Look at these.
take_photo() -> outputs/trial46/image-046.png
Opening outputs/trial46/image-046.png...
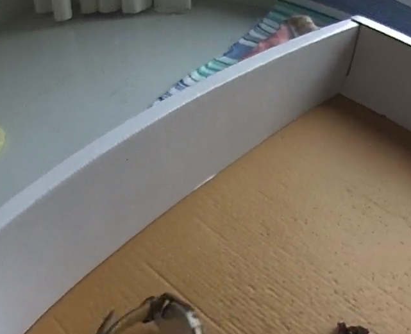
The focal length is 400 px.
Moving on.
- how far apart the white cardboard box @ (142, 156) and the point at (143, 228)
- 6.8cm
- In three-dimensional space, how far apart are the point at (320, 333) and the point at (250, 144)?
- 18.4cm
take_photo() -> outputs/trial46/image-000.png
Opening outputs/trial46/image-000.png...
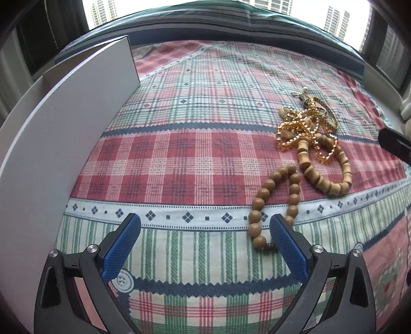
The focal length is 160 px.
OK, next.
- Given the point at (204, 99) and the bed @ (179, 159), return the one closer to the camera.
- the bed @ (179, 159)
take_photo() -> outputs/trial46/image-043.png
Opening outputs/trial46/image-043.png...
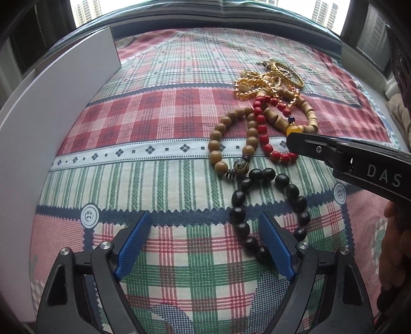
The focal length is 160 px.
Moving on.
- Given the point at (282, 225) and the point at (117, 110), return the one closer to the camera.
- the point at (282, 225)
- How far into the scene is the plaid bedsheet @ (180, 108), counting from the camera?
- 16.4cm
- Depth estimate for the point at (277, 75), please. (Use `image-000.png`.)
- 23.9cm
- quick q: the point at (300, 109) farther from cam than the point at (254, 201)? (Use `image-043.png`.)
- yes
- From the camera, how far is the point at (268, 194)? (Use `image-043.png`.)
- 12.1cm
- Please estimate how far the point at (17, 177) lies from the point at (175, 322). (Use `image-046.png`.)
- 24.1cm
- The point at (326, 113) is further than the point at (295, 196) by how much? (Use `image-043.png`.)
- 5.7cm
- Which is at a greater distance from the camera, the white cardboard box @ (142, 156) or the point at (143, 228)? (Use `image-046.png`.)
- the point at (143, 228)
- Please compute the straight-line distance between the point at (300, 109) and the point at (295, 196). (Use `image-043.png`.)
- 12.9cm
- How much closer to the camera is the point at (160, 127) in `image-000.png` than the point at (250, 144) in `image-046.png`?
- 18.6cm
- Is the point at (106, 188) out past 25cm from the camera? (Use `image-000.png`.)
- no
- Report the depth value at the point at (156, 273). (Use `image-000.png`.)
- 10.3cm
